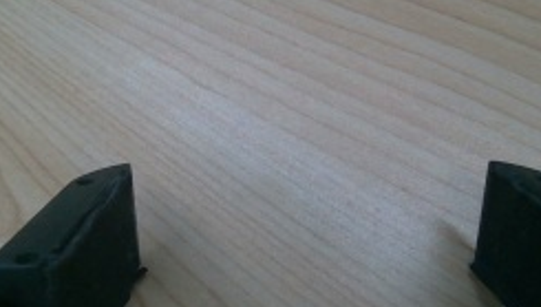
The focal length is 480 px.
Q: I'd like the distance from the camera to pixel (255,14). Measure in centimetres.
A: approx. 14.2 centimetres
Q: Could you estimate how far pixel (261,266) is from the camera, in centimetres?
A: approx. 10.4 centimetres
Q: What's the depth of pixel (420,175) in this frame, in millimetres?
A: approx. 116 millimetres
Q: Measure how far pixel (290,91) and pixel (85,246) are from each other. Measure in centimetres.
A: approx. 7.5 centimetres
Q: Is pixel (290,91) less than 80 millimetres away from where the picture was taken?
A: no
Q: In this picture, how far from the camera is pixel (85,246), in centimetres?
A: approx. 6.7 centimetres
